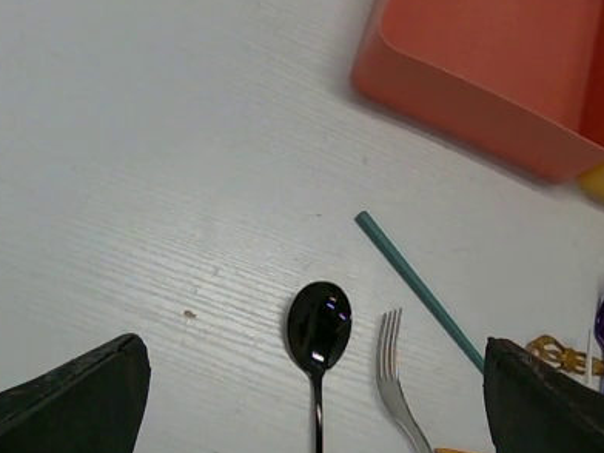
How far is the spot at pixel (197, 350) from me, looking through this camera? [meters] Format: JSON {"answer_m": 0.34}
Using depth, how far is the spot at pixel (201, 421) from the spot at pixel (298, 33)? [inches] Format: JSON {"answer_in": 10}
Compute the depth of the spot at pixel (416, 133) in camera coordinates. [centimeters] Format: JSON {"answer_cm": 42}
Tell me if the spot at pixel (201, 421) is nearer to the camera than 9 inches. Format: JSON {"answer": false}
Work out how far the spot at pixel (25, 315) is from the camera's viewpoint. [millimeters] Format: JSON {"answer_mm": 328}
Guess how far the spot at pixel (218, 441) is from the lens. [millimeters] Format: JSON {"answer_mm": 331}
